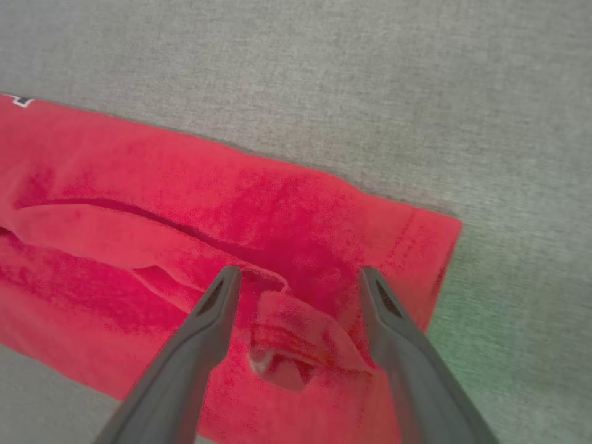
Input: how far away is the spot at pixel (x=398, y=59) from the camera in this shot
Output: 5.3 inches
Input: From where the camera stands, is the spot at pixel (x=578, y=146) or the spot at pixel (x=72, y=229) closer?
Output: the spot at pixel (x=578, y=146)
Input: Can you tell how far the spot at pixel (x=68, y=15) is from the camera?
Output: 7.6 inches
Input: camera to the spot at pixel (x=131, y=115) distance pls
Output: 6.5 inches
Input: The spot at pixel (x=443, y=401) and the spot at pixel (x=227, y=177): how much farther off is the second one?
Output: 3.0 inches
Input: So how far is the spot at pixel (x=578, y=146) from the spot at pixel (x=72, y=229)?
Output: 9.2 inches
